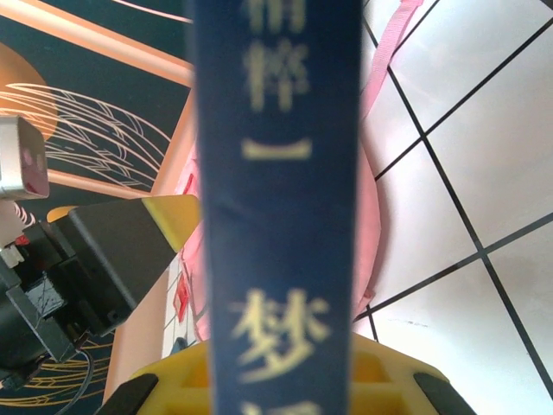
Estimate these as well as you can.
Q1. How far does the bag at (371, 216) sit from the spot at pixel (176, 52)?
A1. about 42.9cm

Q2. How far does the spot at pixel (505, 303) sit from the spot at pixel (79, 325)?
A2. about 22.2cm

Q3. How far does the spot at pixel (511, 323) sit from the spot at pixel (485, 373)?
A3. about 3.1cm

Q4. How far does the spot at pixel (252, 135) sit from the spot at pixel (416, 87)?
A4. about 27.3cm

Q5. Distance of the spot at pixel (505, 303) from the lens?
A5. about 18.2cm

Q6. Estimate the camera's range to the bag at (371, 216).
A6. about 27.5cm

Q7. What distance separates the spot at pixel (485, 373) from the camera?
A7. about 18.4cm

